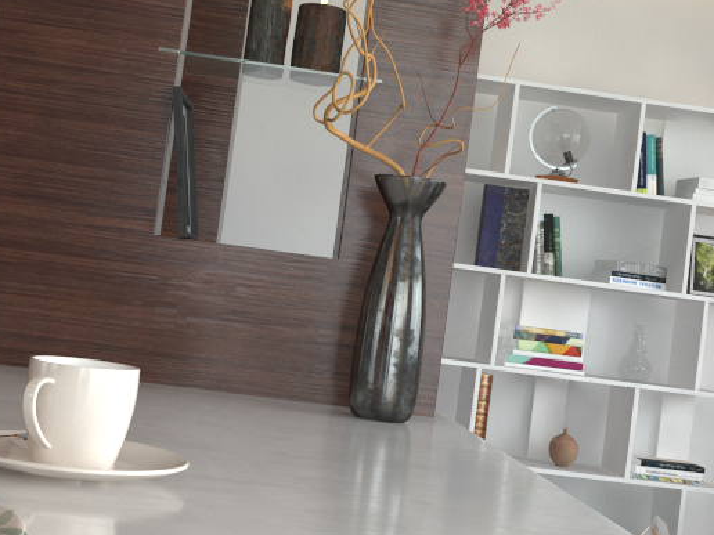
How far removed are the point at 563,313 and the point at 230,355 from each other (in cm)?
321

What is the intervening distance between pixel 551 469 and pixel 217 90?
221cm

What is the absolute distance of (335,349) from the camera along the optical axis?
184 cm

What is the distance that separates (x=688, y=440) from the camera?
4906 millimetres

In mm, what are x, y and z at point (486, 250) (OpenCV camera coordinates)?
(491, -64, 4638)

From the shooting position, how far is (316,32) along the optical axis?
1.86m

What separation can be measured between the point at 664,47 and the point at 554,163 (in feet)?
2.48

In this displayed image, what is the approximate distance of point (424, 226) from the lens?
1856 millimetres

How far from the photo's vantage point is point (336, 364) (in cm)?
184

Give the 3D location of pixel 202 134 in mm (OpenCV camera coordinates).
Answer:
(-387, -334, 3065)

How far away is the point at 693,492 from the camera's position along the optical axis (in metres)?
4.94

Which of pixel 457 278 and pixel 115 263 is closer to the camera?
pixel 115 263

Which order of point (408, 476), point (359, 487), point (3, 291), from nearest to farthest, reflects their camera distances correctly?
point (359, 487) → point (408, 476) → point (3, 291)

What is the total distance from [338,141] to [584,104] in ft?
3.23

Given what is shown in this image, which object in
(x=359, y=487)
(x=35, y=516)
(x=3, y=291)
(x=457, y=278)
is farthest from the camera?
(x=457, y=278)

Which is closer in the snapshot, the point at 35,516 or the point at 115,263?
the point at 35,516

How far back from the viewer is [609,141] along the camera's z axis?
4.93 meters

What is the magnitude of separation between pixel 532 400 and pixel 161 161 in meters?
3.29

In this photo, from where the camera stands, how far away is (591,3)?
16.2ft

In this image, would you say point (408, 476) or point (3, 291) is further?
point (3, 291)

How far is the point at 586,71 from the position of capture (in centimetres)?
492

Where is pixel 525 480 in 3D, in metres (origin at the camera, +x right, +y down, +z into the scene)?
(0.17, 0.22, 1.27)

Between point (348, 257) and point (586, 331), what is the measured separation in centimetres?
318
